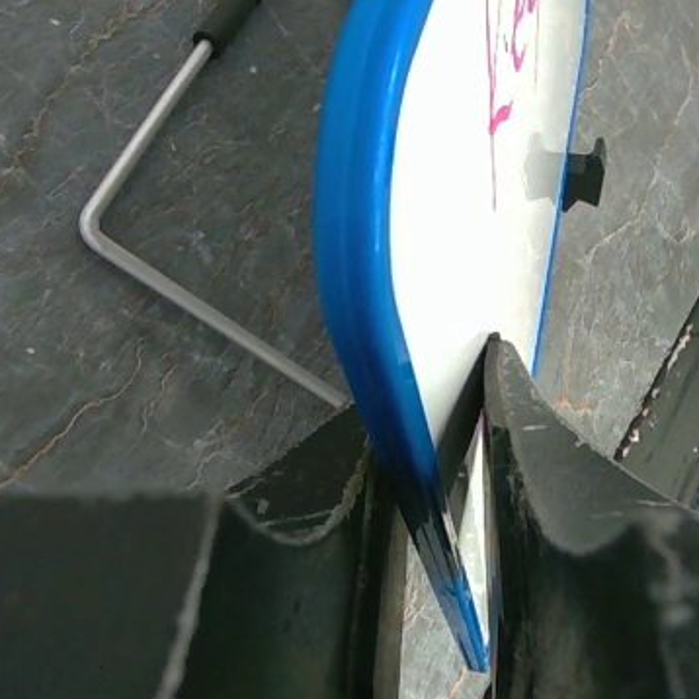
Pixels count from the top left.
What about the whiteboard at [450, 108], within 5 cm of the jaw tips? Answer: Nope
